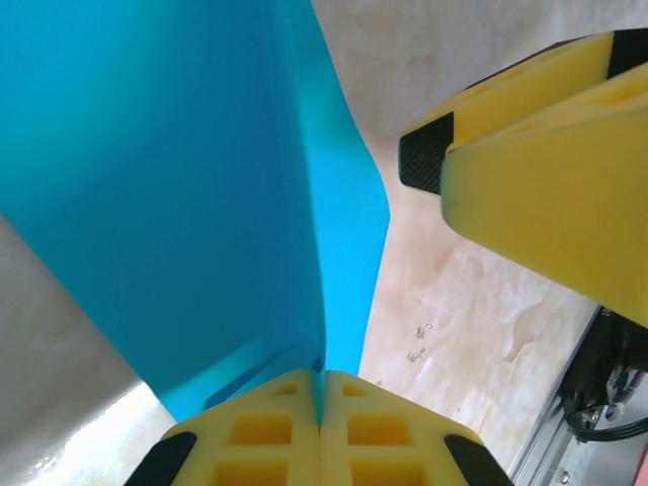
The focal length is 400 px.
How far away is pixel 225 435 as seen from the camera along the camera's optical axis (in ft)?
0.210

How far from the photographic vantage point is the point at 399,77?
146mm

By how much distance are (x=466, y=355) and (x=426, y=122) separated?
13.4cm

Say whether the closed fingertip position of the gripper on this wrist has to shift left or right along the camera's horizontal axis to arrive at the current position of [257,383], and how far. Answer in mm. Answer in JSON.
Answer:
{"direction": "left", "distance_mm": 19}

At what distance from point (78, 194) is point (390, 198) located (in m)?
0.102

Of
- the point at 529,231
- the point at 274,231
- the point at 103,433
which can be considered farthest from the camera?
the point at 274,231

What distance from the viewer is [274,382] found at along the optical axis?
0.083 m

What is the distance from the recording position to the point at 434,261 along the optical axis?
0.172 meters

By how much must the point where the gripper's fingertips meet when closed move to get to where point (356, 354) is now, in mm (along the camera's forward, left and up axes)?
(55, -14, -6)

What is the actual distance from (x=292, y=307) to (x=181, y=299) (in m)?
0.036

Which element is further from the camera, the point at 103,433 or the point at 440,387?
the point at 440,387

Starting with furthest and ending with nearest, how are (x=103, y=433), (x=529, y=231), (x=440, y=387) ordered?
(x=440, y=387), (x=103, y=433), (x=529, y=231)

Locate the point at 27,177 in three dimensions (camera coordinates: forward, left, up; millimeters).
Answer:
(82, 60, 14)

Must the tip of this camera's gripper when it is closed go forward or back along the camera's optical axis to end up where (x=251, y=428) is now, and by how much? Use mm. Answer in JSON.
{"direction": "back", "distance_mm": 22}

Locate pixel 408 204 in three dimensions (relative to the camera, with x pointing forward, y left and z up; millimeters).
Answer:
(157, -36, 17)

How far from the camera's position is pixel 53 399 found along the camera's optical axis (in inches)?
3.54

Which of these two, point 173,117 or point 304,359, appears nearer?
point 173,117

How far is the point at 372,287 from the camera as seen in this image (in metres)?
0.149

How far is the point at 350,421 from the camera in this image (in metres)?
0.070

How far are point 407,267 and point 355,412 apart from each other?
0.319 feet

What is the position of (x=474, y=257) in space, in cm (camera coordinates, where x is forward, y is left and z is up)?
(19.1, -7.6, -0.5)

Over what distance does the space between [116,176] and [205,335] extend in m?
0.047

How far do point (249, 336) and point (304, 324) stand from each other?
0.79 inches

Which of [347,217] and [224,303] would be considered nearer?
[224,303]

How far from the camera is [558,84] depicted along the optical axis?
0.346ft

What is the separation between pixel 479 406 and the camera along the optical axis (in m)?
0.213

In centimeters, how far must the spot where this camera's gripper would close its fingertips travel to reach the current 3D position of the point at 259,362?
3.4
